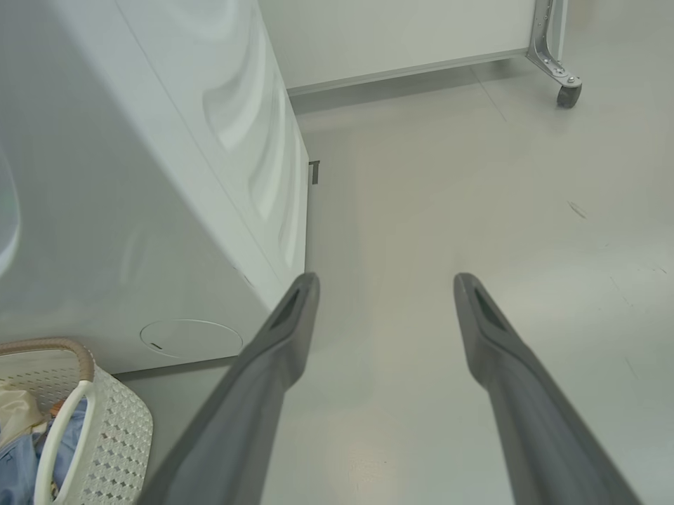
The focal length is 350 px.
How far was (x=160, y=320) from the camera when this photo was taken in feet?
1.249

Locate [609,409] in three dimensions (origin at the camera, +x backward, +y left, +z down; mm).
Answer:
(-341, -307, 177)

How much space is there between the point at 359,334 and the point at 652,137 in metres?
0.701

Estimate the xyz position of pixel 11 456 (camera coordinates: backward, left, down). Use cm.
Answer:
(-35.7, 33.9, 21.2)

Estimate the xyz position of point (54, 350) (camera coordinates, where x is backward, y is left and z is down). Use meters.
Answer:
(-0.383, 0.303, 0.106)

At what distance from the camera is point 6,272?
312mm

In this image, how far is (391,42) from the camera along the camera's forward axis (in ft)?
2.579

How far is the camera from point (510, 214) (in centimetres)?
56.3

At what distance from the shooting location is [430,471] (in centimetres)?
34.4

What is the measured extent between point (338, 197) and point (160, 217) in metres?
0.435

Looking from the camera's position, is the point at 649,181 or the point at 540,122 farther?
the point at 540,122

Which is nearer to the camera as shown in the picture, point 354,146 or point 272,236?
point 272,236

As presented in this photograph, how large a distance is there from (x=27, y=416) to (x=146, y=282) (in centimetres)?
25.2

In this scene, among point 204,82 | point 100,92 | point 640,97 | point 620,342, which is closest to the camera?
point 100,92

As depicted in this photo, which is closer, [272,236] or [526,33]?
[272,236]

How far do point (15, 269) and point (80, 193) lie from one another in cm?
12.1

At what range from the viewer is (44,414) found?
428 millimetres

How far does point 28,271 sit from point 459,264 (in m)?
0.496

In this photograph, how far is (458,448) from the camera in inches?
13.88

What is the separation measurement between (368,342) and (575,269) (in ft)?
1.054

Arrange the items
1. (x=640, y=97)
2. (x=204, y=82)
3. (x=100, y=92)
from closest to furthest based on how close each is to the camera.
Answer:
(x=100, y=92) < (x=204, y=82) < (x=640, y=97)

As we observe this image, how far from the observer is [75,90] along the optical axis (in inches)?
8.23

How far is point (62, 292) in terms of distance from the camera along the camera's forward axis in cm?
33.7
